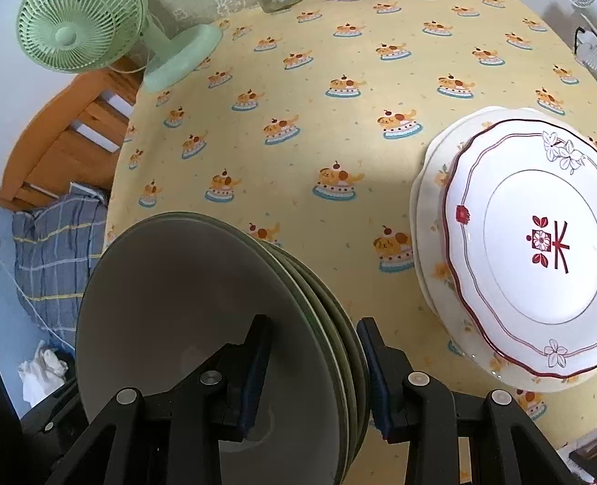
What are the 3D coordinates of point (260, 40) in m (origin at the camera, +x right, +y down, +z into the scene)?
(-0.061, -0.302, 0.342)

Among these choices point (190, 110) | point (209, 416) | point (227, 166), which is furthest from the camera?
point (190, 110)

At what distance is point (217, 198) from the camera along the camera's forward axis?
274 millimetres

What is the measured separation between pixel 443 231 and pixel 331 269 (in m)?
0.09

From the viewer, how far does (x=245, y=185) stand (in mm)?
266

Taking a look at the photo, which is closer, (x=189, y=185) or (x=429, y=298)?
(x=429, y=298)

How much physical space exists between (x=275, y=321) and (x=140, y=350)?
0.255 ft

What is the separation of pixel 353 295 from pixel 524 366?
0.432ft

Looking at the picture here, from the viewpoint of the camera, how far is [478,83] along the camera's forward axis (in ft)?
0.70

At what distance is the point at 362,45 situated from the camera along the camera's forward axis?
275 millimetres

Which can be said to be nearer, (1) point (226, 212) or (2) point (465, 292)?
(2) point (465, 292)

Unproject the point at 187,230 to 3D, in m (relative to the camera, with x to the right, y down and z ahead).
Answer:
(-0.040, -0.004, 0.096)

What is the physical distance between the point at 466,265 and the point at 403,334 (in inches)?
2.87

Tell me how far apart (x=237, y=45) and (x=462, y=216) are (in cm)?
40.8

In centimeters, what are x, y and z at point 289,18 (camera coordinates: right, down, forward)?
(-1.9, -35.1, 34.0)

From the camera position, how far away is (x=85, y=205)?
750 millimetres

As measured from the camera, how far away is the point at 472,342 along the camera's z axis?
0.425ft

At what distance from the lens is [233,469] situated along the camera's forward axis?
0.343 ft

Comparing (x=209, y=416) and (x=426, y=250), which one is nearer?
(x=209, y=416)

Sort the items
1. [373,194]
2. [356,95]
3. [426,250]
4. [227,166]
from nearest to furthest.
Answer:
[426,250], [373,194], [356,95], [227,166]

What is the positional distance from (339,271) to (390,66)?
22.8cm

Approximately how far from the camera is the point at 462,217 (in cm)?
14.8

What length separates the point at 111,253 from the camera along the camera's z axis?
100 mm
